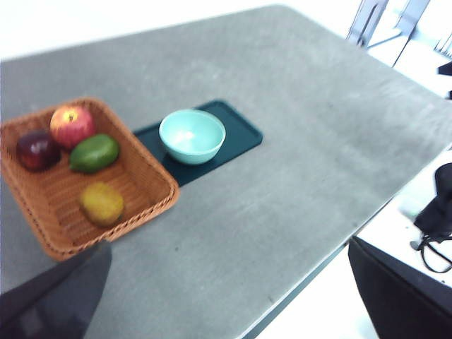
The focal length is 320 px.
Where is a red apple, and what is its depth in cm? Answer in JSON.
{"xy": [71, 121], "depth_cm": 53.6}
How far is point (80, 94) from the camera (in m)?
0.711
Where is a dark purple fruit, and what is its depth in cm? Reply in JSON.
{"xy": [38, 152], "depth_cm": 51.0}
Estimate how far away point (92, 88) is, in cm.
73.1
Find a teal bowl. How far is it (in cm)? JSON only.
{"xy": [192, 134], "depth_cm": 65.3}
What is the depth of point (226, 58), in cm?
90.6
